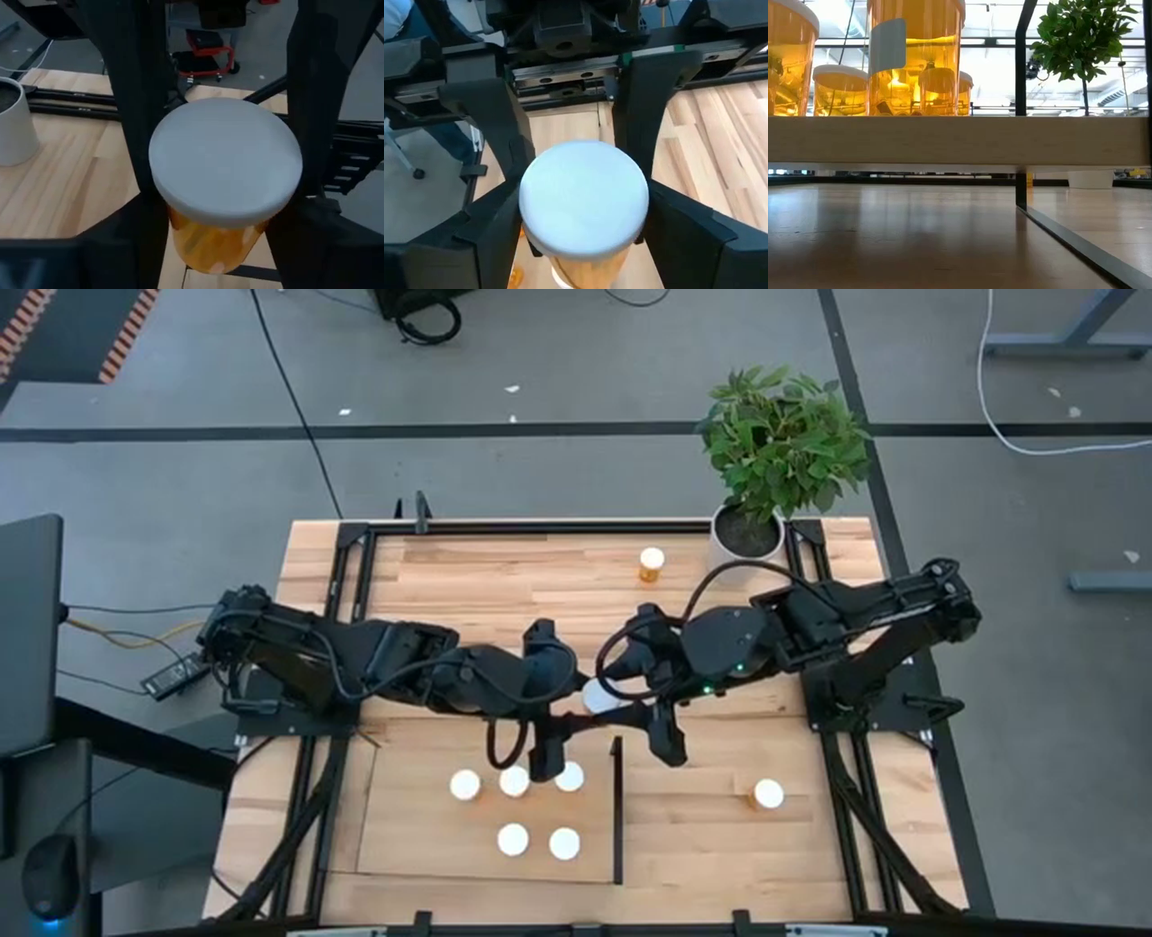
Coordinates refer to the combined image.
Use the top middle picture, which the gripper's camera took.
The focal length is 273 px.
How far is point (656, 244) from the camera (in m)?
0.088
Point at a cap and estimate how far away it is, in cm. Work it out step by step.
Pixel: (533, 217)
Edge pixels: (584, 140), (584, 258)
Span in the image = 258 - 140 = 118 px
Physical span ≈ 4.2 cm
Depth = focal length * physical span / span in the image = 273 * 4.2 / 118 = 9.7 cm
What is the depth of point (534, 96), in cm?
69.2
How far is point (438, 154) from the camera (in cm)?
175.8
